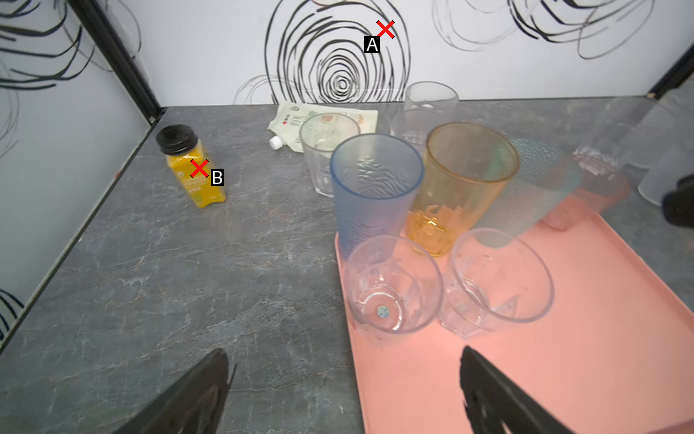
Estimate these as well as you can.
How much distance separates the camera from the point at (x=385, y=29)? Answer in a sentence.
From the viewpoint of this photo, the point at (x=385, y=29) is 49.1cm away.
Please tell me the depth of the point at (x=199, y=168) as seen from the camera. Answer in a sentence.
From the lens, the point at (x=199, y=168) is about 32.0cm away.
